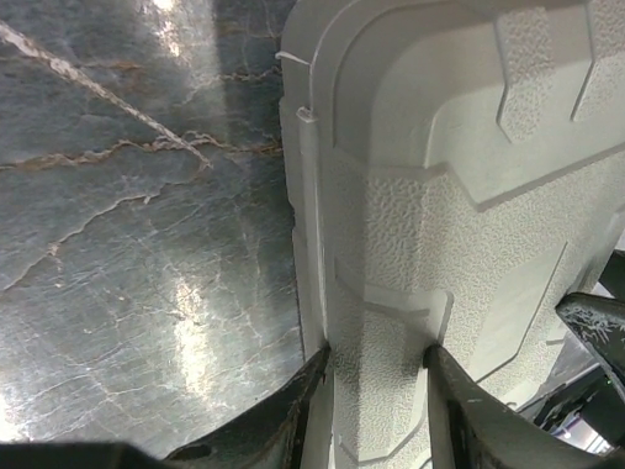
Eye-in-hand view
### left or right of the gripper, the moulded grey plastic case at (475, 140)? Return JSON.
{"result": "right"}

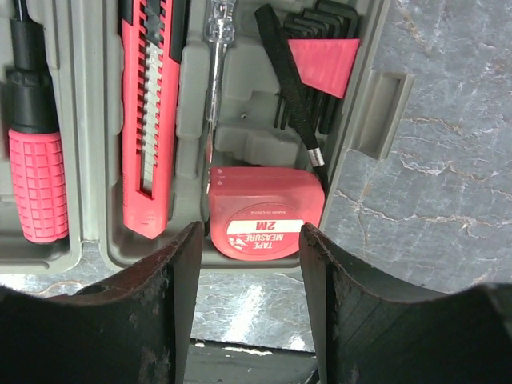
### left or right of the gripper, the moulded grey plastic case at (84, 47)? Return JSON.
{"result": "left"}

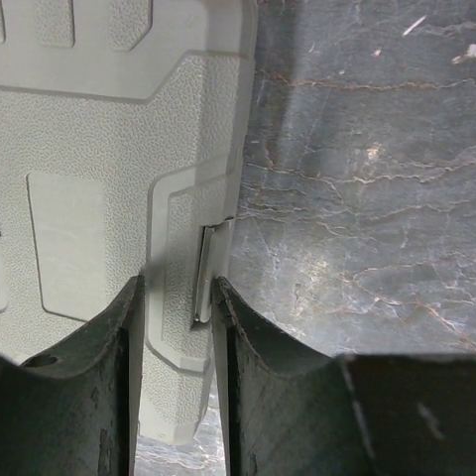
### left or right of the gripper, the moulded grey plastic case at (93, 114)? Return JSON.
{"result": "left"}

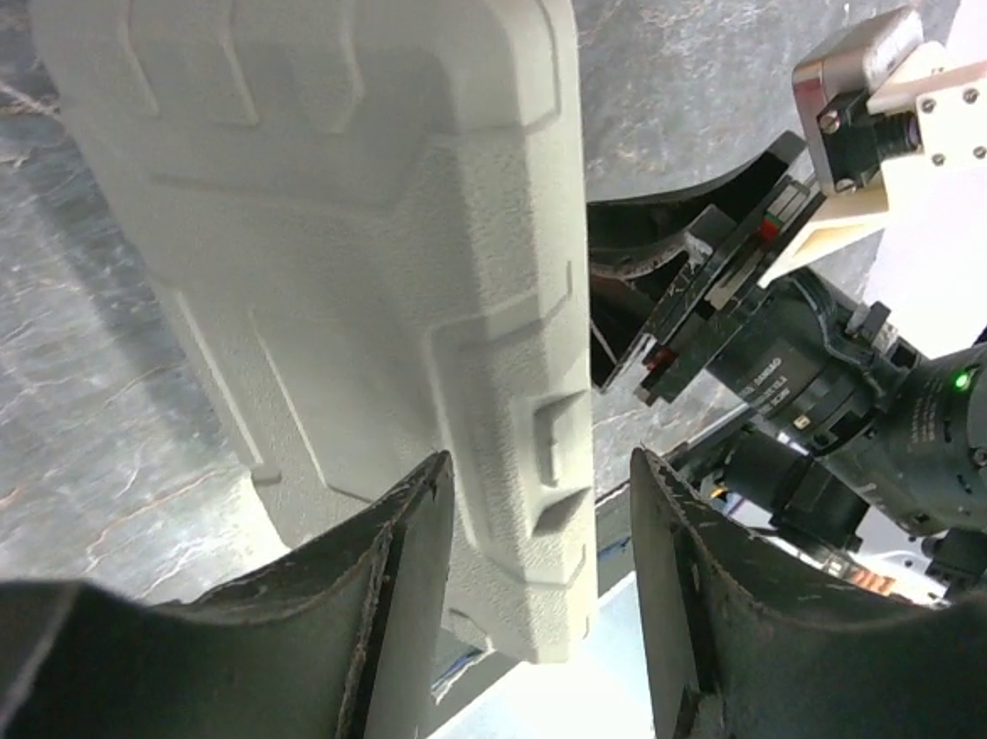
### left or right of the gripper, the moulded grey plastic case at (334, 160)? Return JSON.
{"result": "left"}

